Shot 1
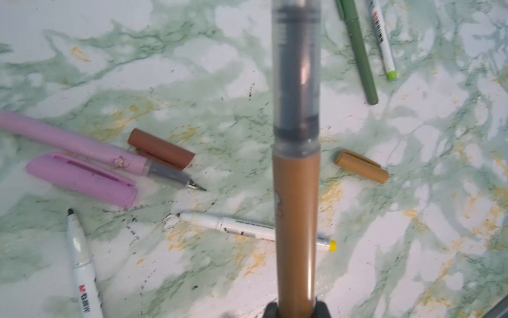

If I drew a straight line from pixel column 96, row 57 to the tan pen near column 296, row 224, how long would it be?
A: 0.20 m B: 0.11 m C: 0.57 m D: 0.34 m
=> A: 0.20 m
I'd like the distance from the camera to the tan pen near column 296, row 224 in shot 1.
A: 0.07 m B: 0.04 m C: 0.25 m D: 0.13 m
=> A: 0.07 m
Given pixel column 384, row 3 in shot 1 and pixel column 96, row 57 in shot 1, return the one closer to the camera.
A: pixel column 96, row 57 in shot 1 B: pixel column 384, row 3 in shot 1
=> A: pixel column 96, row 57 in shot 1
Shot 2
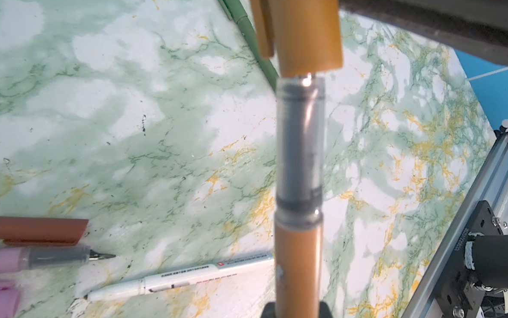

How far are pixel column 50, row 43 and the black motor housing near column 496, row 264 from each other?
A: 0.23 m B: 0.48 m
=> B: 0.48 m
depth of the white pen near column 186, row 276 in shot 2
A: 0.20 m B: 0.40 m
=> A: 0.20 m
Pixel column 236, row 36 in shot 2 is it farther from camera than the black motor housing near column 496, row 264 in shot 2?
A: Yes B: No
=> B: No
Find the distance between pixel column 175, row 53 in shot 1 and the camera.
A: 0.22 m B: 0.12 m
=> A: 0.22 m
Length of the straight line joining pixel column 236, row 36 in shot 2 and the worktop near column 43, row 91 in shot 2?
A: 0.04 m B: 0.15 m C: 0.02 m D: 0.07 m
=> B: 0.15 m
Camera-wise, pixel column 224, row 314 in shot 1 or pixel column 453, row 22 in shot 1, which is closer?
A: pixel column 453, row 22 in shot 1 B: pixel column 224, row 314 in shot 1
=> B: pixel column 224, row 314 in shot 1
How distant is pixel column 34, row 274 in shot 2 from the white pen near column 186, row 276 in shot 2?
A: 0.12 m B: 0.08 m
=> B: 0.08 m
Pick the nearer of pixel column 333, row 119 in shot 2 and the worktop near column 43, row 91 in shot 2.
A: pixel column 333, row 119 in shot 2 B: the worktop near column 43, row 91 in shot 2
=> B: the worktop near column 43, row 91 in shot 2
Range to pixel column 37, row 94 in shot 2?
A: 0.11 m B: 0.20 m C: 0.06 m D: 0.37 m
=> B: 0.20 m
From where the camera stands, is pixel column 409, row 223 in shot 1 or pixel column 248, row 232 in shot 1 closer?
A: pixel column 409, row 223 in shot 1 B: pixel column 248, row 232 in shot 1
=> B: pixel column 248, row 232 in shot 1
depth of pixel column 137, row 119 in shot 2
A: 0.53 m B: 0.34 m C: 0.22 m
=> C: 0.22 m
